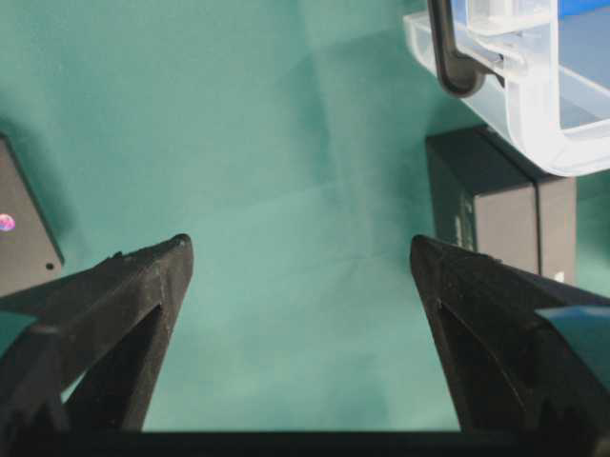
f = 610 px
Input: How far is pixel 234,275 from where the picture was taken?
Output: around 16.4 in
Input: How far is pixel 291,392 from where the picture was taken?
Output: around 18.7 in
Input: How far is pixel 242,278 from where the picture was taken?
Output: around 16.5 in
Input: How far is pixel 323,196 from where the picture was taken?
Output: around 15.6 in
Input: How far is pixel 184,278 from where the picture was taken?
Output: around 6.3 in
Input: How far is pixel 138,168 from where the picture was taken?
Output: around 14.7 in
